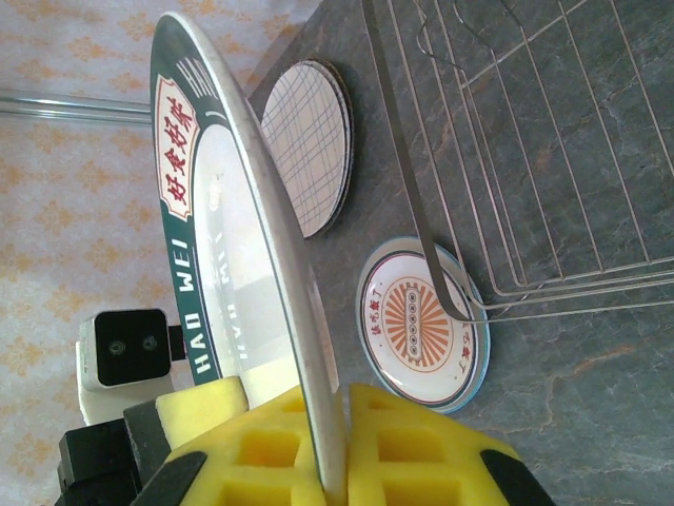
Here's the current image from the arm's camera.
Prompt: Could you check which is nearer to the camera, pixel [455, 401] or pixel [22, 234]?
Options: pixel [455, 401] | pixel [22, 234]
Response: pixel [455, 401]

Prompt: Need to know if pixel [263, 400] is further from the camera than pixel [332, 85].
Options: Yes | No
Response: No

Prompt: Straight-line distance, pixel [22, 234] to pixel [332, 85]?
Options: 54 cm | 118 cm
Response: 54 cm

